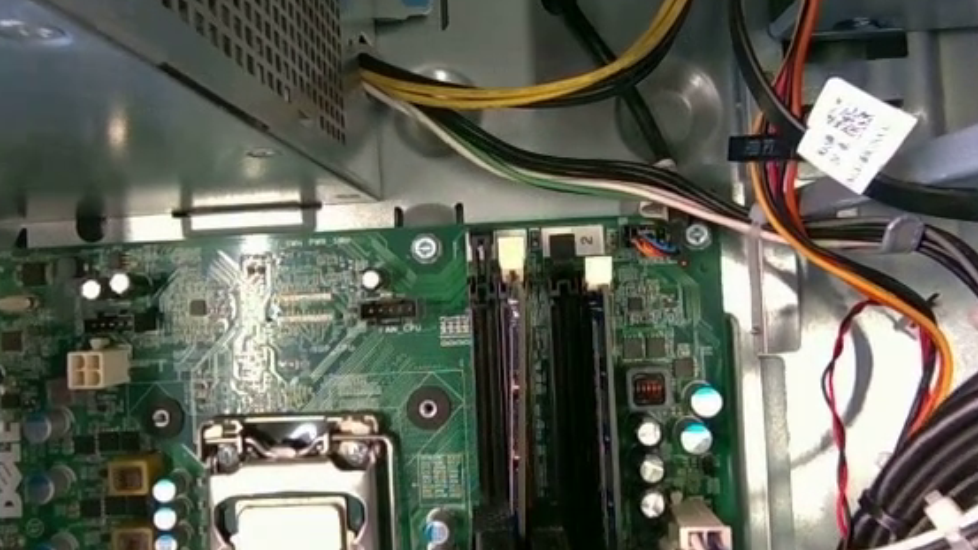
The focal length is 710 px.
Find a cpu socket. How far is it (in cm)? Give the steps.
Location: (299, 485)
Edges: (209, 529), (397, 514)
Size in pixels = √((397 − 209)² + (529 − 514)²) = 189 px
Real size ≈ 5.0 cm
Depth = focal length × real size ÷ size in pixels = 710 × 5.0 ÷ 189 = 18.8 cm
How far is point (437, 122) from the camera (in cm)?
18.3
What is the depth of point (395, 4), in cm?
20.4
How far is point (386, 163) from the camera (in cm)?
20.1
